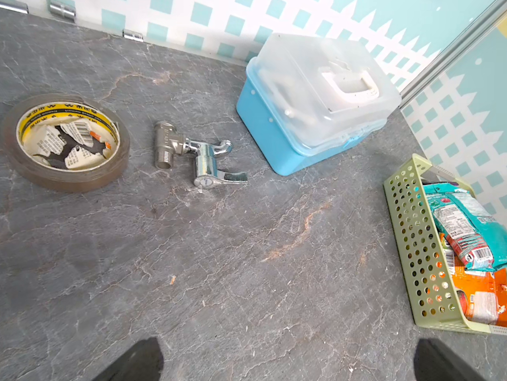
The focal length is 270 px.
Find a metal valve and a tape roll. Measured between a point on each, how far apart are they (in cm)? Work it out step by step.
Metal valve: at (171, 143), depth ~ 32.1 cm
Tape roll: at (41, 111), depth ~ 26.6 cm
Offset in the image plane ~ 10.9 cm
Depth offset = 32.1 - 26.6 = 5.5 cm
Straight-line distance = sqrt(offset in the image plane**2 + depth offset**2) = sqrt(10.9**2 + 5.5**2) = 12.2 cm
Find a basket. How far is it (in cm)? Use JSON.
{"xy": [421, 251], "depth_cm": 44.8}
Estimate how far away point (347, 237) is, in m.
0.441
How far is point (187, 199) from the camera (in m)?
0.324
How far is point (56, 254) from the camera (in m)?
0.237
